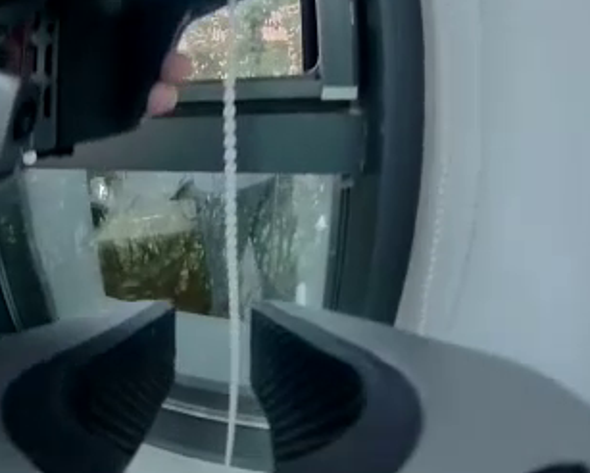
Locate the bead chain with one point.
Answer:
[229,154]

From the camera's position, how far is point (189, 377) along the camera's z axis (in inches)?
25.83

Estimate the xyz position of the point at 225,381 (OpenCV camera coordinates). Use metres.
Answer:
(-0.141, 0.336, 0.650)

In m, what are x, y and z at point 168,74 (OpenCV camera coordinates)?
(-0.059, -0.077, 0.114)

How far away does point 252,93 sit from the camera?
0.801 feet

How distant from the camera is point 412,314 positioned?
264 millimetres

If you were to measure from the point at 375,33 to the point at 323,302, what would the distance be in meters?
0.380

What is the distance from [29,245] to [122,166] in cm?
51.6

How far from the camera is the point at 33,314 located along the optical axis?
566mm

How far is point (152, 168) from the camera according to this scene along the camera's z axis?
0.287 m

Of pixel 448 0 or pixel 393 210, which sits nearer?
pixel 448 0

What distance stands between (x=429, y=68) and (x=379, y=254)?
0.158 m

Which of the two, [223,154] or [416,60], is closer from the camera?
[416,60]

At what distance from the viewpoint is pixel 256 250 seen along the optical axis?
0.468 metres

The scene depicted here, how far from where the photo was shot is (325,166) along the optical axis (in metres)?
0.291

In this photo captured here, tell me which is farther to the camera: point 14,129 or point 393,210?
point 393,210

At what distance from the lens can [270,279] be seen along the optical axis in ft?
1.605

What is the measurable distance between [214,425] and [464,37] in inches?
29.18
